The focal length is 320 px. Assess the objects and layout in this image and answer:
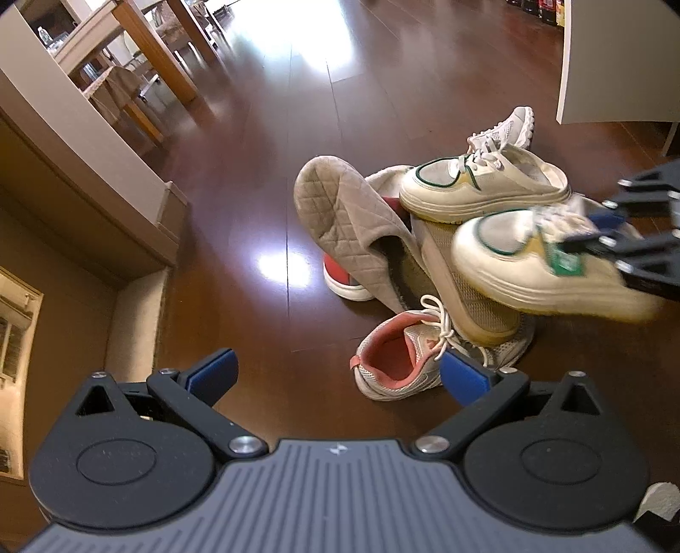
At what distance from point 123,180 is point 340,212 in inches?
20.59

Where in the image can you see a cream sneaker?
(535,264)

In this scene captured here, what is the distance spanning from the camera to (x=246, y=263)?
601 mm

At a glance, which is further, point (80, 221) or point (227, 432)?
point (80, 221)

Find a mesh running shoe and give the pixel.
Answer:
(404, 362)

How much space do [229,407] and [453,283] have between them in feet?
1.304

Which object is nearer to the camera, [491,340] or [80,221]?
[491,340]

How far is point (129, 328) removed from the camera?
0.618m

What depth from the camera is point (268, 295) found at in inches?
21.64

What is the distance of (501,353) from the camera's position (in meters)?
0.349

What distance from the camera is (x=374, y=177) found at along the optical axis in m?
0.514

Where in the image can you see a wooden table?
[140, 43]

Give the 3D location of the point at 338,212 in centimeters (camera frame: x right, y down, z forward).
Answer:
(-0.7, -8.4, 40.8)

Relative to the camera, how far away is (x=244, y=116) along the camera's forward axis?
91.5cm

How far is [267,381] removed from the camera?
1.560ft

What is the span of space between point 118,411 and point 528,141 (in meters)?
0.587

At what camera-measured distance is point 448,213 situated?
376 millimetres

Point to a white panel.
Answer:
[616, 64]

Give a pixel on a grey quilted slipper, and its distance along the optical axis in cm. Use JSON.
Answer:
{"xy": [340, 221], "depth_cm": 41.2}

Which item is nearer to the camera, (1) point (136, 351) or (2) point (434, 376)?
(2) point (434, 376)

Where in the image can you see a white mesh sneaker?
(514, 126)

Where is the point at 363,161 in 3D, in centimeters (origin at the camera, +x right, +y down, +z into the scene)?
(4.0, -24.2, 63.4)

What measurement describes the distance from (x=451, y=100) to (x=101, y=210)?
822 mm
